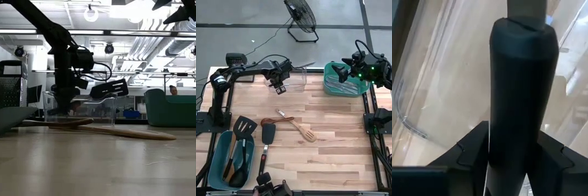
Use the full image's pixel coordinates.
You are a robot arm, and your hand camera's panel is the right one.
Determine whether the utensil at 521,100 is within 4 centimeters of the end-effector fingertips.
no

